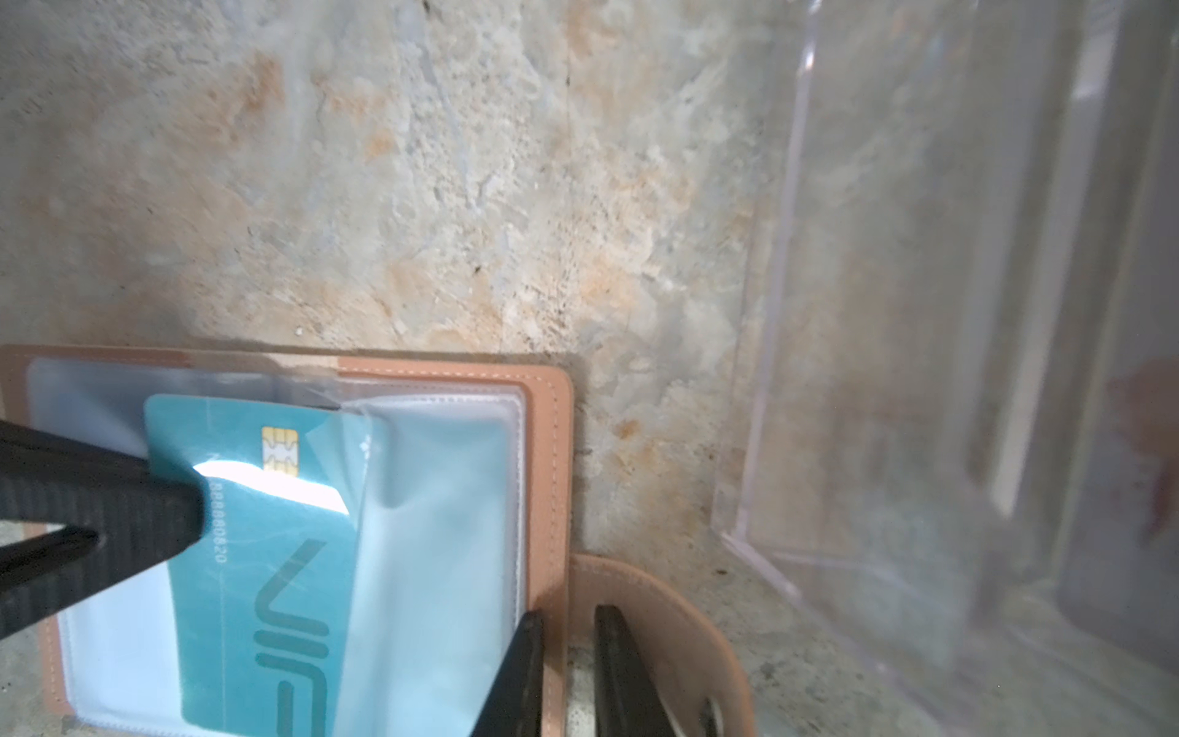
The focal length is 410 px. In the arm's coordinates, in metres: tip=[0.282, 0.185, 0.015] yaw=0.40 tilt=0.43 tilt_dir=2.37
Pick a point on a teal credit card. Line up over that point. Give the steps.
Teal credit card: pixel (268, 561)
Where the gripper would land: (575, 621)
Gap right in the picture ≈ -0.077 m
Gap up in the picture ≈ 0.010 m
Picture right, in the arm's axes = (cos(yaw), sin(yaw)) = (cos(0.40), sin(0.40)) = (0.921, 0.389)
Picture up, in the arm's axes = (-sin(yaw), cos(yaw)) = (-0.389, 0.921)
Move = gap right × picture right + gap up × picture up = -0.077 × (0.921, 0.389) + 0.010 × (-0.389, 0.921) = (-0.075, -0.021) m
Goal = tip + move = (0.282, 0.185) + (-0.075, -0.021) = (0.207, 0.164) m
Length of the move = √((-0.075)² + (-0.021)²) = 0.078 m
Lined up to begin with (within 0.02 m)? 0.078 ≥ 0.02, so no
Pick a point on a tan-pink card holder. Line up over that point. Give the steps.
Tan-pink card holder: pixel (548, 447)
Where the gripper would land: (575, 621)
Gap right in the picture ≈ -0.006 m
Gap up in the picture ≈ 0.038 m
Picture right, in the arm's axes = (cos(yaw), sin(yaw)) = (cos(0.40), sin(0.40)) = (0.921, 0.389)
Picture up, in the arm's axes = (-sin(yaw), cos(yaw)) = (-0.389, 0.921)
Move = gap right × picture right + gap up × picture up = -0.006 × (0.921, 0.389) + 0.038 × (-0.389, 0.921) = (-0.020, 0.033) m
Goal = tip + move = (0.282, 0.185) + (-0.020, 0.033) = (0.262, 0.218) m
Length of the move = √((-0.020)² + 0.033²) = 0.039 m
Lined up to begin with (within 0.02 m)? 0.039 ≥ 0.02, so no
